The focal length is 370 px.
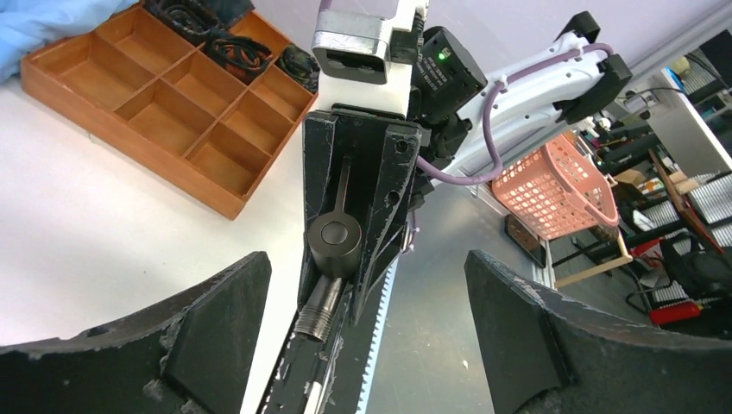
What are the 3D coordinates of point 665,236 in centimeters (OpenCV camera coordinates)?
(275.1, 26.9, 346.1)

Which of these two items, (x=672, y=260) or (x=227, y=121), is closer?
(x=227, y=121)

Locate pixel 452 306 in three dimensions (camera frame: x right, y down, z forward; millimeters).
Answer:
(143, 174, 658)

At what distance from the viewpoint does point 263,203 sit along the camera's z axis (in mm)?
523

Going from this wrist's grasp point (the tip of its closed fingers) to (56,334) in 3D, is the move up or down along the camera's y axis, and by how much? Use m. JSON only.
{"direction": "down", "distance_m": 0.093}

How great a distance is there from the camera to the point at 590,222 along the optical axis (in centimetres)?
88.2

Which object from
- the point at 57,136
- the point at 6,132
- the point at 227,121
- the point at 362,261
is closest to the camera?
the point at 362,261

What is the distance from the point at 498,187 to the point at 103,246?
32.29 inches

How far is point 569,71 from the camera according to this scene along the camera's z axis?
40.3cm

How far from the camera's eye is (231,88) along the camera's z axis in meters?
0.54

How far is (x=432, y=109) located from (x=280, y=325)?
1.033ft

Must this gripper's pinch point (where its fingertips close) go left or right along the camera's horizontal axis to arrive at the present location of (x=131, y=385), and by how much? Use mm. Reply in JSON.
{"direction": "left", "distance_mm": 39}

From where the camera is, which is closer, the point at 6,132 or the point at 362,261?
the point at 362,261

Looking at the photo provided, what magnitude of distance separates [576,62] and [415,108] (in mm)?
230

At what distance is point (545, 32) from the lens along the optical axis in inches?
26.17

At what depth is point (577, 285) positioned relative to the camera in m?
2.92

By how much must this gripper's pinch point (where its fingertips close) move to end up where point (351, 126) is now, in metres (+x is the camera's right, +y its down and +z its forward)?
(-0.011, -0.070, 0.087)

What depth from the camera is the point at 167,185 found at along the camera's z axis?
0.45 m

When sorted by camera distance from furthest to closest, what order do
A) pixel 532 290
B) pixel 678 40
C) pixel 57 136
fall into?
pixel 678 40 → pixel 57 136 → pixel 532 290

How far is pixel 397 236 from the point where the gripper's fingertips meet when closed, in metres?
0.13

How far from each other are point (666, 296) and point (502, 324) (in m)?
4.57

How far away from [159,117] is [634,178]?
4535 mm

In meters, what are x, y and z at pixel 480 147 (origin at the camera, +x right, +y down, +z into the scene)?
(0.149, -0.083, 0.513)

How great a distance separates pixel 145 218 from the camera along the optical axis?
0.42 m

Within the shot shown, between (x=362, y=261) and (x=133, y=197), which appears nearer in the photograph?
(x=362, y=261)

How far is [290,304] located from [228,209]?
14.4cm

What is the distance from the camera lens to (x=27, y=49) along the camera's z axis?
0.37 meters
